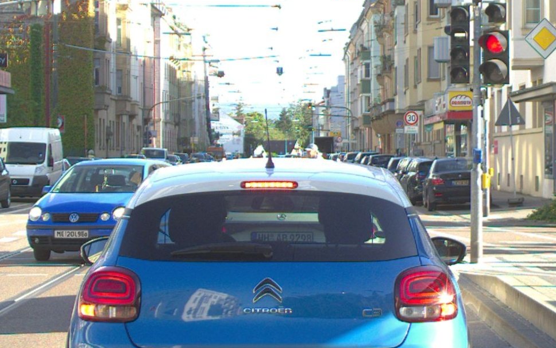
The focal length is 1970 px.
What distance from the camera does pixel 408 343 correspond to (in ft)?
25.5

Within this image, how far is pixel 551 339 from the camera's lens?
14784 millimetres

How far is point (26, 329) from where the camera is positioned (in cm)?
1720

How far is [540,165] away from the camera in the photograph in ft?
217

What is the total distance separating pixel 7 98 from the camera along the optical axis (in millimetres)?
75573

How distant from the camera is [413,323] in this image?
7801 mm

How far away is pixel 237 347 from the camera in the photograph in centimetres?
777

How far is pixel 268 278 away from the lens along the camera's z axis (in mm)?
7822
